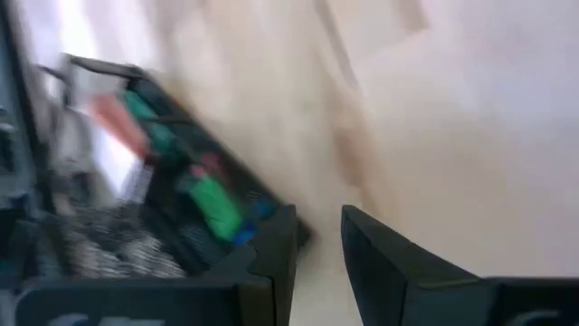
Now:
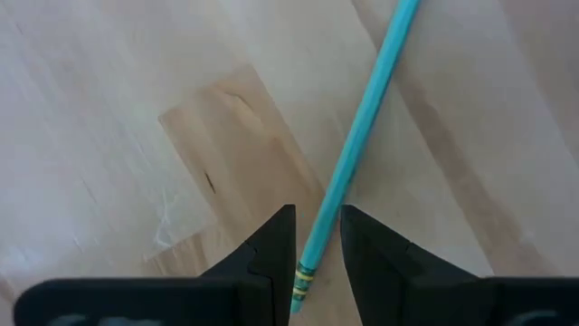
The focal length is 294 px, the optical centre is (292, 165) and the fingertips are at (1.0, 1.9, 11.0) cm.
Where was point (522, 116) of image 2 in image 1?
out of view
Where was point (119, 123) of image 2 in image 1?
[568, 163]
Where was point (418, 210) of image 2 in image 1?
out of view
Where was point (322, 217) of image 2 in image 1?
out of view
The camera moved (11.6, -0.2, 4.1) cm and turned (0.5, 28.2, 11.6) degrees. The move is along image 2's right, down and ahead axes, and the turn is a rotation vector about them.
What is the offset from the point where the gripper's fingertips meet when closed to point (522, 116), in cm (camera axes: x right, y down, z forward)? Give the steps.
Match in image 1: out of view, so can't triangulate
Estimated depth ≈ 11.8 cm
Right of the camera ≈ 9.4 cm
Down from the camera ≈ -2.0 cm
Offset = (right, down, depth) - fingertips = (9.4, -2.0, 11.8) - (1.0, 1.9, 11.0) = (8.4, -3.9, 0.8) cm
Would the fingertips close on that exact spot? no
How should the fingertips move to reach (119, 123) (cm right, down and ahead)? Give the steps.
Match in image 1: (568, 163)
Lens distortion: small
With the camera's turn undone = (568, 163) rotated by (-0.5, -28.2, -11.6) degrees = (367, 136)
Shift in x = 367 - 119 = 248 px
Pixels from centre = 367 - 292 = 75 px
Depth = (focal length × move right - pixels from centre × move ahead) / shift = (294 × 11.6 - 75 × 4.1) / 248 = (3410.4 - 307.5) / 248 = 3102.9 / 248 = 12.5 cm
Right of the camera = (x - centre x) × depth / focal length = (119 - 292) × 12.5 / 294 = -7.4 cm
Down from the camera = (y - centre y) × depth / focal length = (123 - 165) × 12.5 / 294 = -1.8 cm
Offset = (right, down, depth) - fingertips = (-7.4, -1.8, 12.5) - (1.0, 1.9, 11.0) = (-8.4, -3.7, 1.5) cm
Would the fingertips close on that exact spot? no
